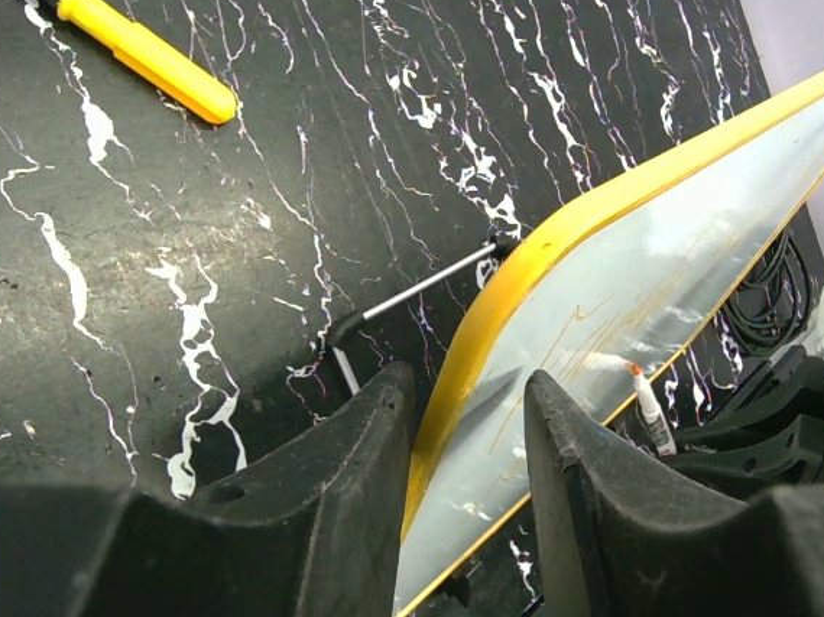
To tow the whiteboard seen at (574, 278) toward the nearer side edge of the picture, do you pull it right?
yes

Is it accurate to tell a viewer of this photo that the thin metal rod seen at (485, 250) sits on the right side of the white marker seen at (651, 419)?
no

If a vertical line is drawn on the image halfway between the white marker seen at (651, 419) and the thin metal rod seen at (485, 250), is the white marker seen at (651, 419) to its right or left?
right

